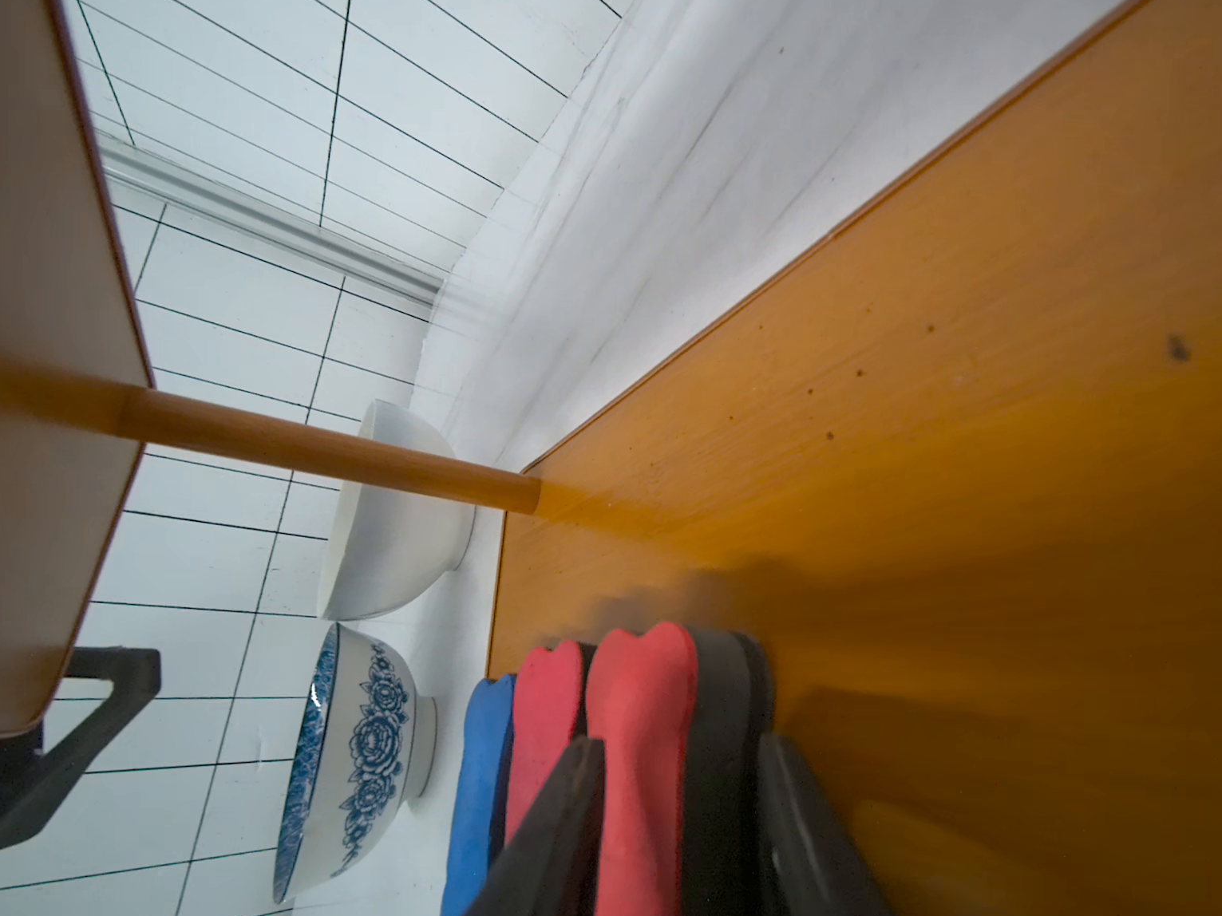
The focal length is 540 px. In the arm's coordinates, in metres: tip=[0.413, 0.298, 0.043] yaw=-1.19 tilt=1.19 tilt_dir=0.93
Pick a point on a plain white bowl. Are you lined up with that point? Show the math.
Plain white bowl: pixel (399, 514)
Spot straight below the gripper: (684, 768)
Offset right in the picture ≈ -0.212 m
Offset up in the picture ≈ 0.101 m
Picture right, in the arm's axes = (cos(yaw), sin(yaw)) = (cos(-1.19), sin(-1.19)) = (0.372, -0.928)
Picture up, in the arm's axes = (-sin(yaw), cos(yaw)) = (0.928, 0.372)
Move = offset right × picture right + offset up × picture up = -0.212 × (0.372, -0.928) + 0.101 × (0.928, 0.372) = (0.015, 0.234) m
Goal = tip + move = (0.413, 0.298) + (0.015, 0.234) = (0.428, 0.532) m
Distance to move = √(0.015² + 0.234²) = 0.234 m
Lined up (within 0.02 m)? 0.234 ≥ 0.02, so no
